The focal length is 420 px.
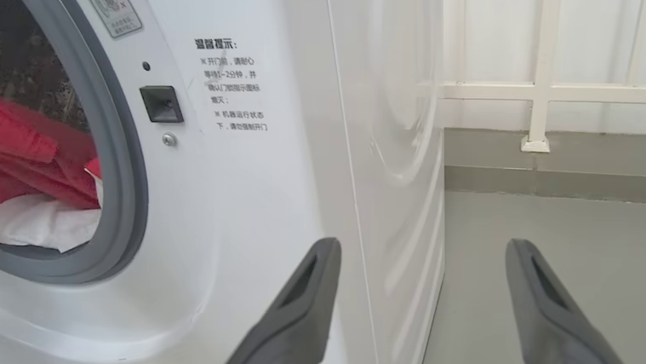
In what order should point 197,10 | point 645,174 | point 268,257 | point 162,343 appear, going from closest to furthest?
point 197,10 → point 268,257 → point 162,343 → point 645,174

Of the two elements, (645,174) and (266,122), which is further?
(645,174)

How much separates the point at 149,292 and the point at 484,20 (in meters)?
0.889

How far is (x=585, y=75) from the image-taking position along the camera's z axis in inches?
35.72

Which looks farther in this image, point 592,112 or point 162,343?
point 592,112

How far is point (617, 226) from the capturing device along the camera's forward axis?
0.747 m

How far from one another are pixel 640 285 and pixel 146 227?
0.724m

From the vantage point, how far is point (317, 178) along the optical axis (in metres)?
0.227

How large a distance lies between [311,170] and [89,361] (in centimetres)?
32.9

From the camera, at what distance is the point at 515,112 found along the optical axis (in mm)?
988

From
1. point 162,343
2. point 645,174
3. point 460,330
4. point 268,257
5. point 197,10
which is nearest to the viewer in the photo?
point 197,10

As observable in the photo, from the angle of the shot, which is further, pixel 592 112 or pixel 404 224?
pixel 592 112

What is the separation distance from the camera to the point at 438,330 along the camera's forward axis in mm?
620

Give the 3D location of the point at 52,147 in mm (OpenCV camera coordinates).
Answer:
(-214, -28, 375)

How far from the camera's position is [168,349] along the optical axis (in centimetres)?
35.6

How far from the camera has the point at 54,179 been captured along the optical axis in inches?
16.18

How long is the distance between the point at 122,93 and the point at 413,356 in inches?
16.00

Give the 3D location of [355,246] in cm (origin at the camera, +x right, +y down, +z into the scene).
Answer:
(2.1, 4.3, 28.2)

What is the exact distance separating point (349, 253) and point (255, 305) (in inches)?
2.82

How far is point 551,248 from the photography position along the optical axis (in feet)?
2.390

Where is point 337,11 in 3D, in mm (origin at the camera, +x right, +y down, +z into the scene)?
(8, -93, 227)

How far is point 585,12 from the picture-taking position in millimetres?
849

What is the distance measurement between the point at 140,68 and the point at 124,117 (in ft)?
0.132
